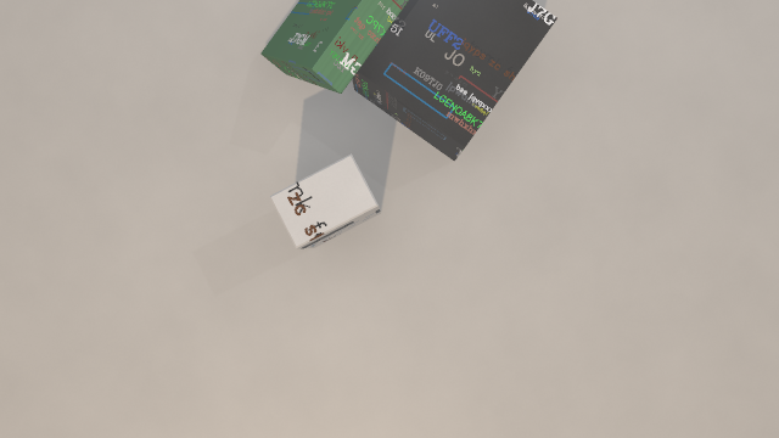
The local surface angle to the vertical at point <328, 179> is 90 deg.
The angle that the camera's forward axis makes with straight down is 2 deg.
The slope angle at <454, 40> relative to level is 0 deg.
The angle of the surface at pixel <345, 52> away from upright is 55 deg.
